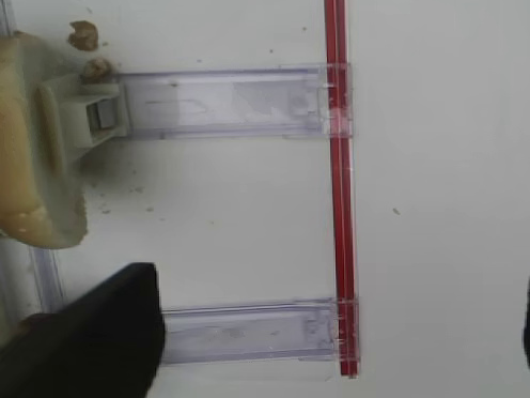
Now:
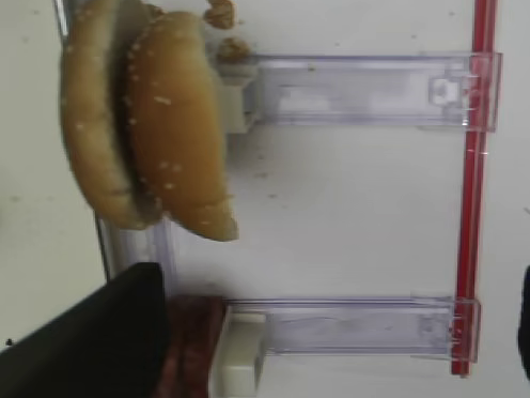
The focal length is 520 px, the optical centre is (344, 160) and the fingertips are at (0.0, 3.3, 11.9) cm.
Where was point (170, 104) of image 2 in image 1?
out of view
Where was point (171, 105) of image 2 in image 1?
out of view
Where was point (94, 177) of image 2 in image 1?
out of view
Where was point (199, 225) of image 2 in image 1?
[18, 233]
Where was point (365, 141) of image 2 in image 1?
[234, 152]
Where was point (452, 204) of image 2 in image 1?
[323, 208]
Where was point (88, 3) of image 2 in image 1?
out of view
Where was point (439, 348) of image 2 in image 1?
[325, 349]
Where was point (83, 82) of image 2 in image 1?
out of view
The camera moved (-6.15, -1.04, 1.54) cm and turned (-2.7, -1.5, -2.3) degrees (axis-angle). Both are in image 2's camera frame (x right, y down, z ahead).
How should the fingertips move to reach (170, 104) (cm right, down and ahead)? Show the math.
In image 1: out of view, so can't triangulate
Depth ≈ 16.4 cm
Right of the camera = (x - centre x) × depth / focal length = (170 - 344) × 16.4 / 520 = -5.5 cm
Down from the camera = (y - centre y) × depth / focal length = (104 - 160) × 16.4 / 520 = -1.8 cm
From the fingertips = (right, down, depth) - fingertips = (-5.5, -1.8, 16.4) - (0.0, 3.3, 11.9) = (-5.5, -5.1, 4.5) cm
Is that point where the fingertips would close? no
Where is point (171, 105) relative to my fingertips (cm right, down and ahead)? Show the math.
In image 1: out of view, so can't triangulate
Depth ≈ 16.3 cm
Right of the camera = (x - centre x) × depth / focal length = (171 - 344) × 16.3 / 520 = -5.4 cm
Down from the camera = (y - centre y) × depth / focal length = (105 - 160) × 16.3 / 520 = -1.7 cm
From the fingertips = (right, down, depth) - fingertips = (-5.4, -1.7, 16.3) - (0.0, 3.3, 11.9) = (-5.4, -5.0, 4.4) cm
Is that point where the fingertips would close? no
